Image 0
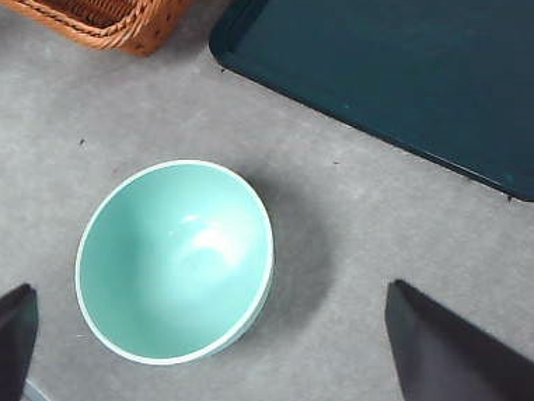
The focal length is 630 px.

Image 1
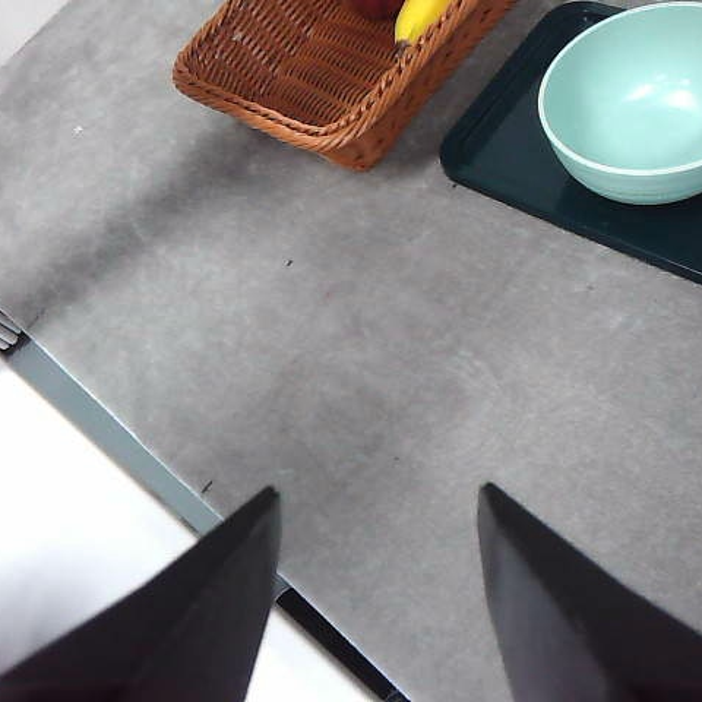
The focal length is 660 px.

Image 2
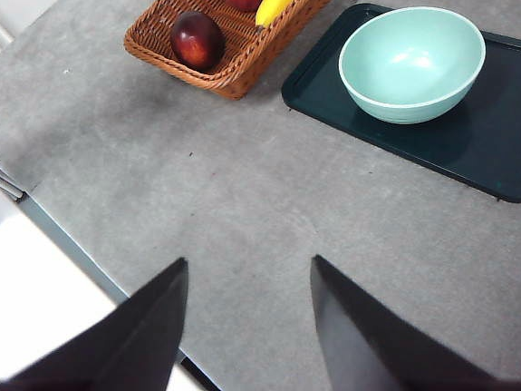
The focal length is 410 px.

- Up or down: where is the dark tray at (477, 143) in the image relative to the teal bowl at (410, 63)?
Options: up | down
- down
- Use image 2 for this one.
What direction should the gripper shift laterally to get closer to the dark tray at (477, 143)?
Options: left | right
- right
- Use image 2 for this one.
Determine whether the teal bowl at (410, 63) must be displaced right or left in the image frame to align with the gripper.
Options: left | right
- left
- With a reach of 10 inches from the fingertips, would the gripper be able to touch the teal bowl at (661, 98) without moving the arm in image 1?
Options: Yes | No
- No
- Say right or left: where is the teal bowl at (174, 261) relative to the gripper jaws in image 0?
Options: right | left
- left
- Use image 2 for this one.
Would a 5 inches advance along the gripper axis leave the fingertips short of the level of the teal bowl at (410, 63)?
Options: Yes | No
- Yes
